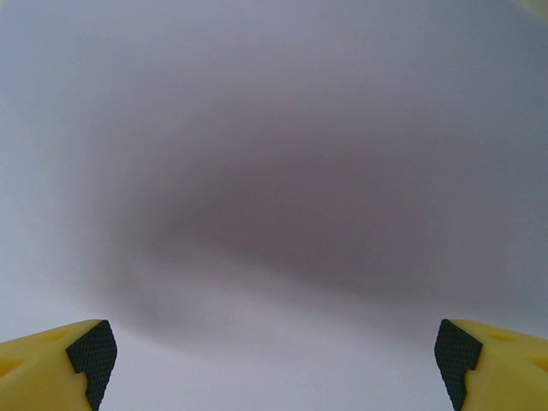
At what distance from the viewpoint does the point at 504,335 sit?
0.256ft

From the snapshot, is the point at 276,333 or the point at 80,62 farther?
the point at 276,333

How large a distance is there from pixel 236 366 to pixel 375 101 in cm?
9.8

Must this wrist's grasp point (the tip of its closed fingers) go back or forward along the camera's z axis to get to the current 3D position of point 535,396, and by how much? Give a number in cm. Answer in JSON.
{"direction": "back", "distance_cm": 3.3}

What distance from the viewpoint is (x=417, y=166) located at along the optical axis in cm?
9.9

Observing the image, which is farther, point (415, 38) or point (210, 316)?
point (210, 316)

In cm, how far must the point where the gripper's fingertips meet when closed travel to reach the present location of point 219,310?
2.7

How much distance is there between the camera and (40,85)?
0.094 m

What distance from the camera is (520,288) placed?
0.109 metres

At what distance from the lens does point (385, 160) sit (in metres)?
0.099

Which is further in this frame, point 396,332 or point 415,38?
point 396,332

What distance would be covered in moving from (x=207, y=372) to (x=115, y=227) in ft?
0.197

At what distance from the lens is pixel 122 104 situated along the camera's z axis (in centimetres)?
9.5

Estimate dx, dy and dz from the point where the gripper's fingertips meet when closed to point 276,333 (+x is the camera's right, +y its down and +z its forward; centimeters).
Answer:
(0.0, 0.7, 2.1)

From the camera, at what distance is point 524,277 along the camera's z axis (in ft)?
0.355

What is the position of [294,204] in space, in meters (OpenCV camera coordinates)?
(0.006, -0.002, 0.102)

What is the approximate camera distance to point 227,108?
0.312 ft

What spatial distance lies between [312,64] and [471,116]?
1.88 inches

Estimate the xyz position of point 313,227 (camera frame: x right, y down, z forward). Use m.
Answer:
(0.012, 0.006, 0.104)

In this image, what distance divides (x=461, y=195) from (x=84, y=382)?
0.375ft

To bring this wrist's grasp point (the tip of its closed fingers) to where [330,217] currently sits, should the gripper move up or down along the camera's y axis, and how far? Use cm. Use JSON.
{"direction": "up", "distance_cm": 3.3}

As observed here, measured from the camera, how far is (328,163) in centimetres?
9.9

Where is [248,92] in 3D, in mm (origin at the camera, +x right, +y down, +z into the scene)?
(-7, -33, 94)

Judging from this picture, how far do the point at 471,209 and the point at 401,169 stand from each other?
0.026m

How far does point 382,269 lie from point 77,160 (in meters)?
0.100
